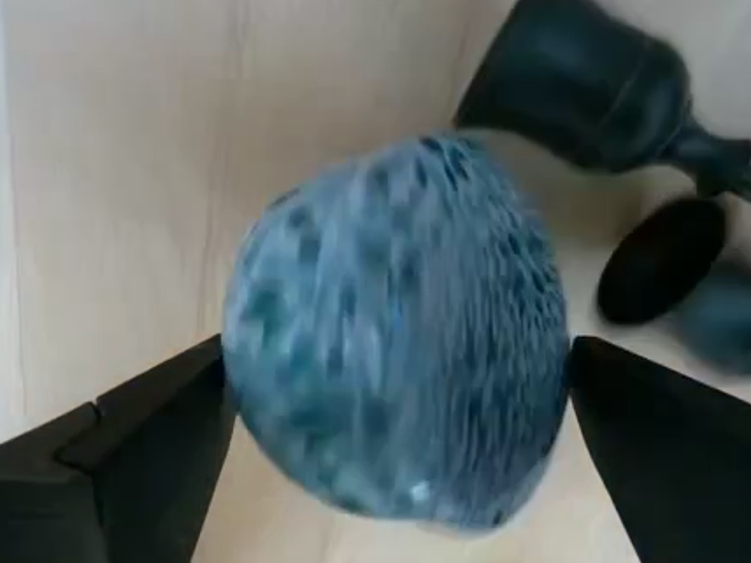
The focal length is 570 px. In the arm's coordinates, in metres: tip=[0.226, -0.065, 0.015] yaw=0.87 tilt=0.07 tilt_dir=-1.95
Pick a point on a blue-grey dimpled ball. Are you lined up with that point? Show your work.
Blue-grey dimpled ball: at (388, 334)
Going straight down, the gripper lands at: (403, 358)
Error right in the picture ≈ -0.003 m
Error up in the picture ≈ 0.019 m
Picture right, in the arm's axes = (cos(yaw), sin(yaw)) = (cos(0.87), sin(0.87)) = (0.645, 0.764)
Picture up, in the arm's axes = (-sin(yaw), cos(yaw)) = (-0.764, 0.645)
Move = error right · picture right + error up · picture up = -0.003 · (0.645, 0.764) + 0.019 · (-0.764, 0.645) = (-0.016, 0.010) m
Goal = tip + move = (0.226, -0.065) + (-0.016, 0.010) = (0.210, -0.055) m
Distance to move = √((-0.016)² + 0.010²) = 0.019 m
Lined up (within 0.02 m)? 0.019 < 0.02, so yes
